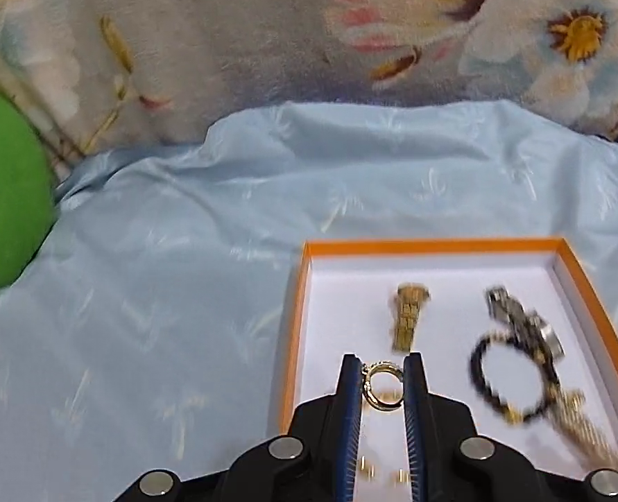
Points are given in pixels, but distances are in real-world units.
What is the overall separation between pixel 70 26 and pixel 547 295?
51.8cm

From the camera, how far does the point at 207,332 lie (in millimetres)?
295

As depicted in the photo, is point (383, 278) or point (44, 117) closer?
point (383, 278)

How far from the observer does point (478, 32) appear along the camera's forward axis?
1.173 feet

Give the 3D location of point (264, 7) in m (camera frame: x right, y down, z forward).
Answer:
(-0.050, -0.228, 0.356)

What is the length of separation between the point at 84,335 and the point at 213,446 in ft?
0.473

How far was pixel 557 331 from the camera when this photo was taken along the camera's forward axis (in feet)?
0.858

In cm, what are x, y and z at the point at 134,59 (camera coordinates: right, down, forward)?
(-18.9, -19.6, 38.9)

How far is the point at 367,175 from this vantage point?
15.60 inches

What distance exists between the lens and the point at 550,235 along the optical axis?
327 millimetres

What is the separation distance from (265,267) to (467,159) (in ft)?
0.706

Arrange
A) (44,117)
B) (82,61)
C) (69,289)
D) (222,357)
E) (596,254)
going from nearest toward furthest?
(222,357)
(596,254)
(69,289)
(82,61)
(44,117)

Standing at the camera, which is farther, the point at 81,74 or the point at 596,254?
the point at 81,74

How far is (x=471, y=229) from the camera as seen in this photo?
340 millimetres

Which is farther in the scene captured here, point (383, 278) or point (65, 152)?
point (65, 152)

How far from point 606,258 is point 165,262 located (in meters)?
0.377

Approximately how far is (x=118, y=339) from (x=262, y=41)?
29.9cm

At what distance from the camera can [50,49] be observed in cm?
36.7

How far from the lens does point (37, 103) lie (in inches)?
16.35

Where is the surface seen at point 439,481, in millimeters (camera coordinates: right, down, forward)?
(23, 43, 69)

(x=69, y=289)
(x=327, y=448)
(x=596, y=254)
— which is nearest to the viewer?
(x=327, y=448)

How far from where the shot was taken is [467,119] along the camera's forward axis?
0.388 m

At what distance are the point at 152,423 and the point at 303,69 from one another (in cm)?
34.7
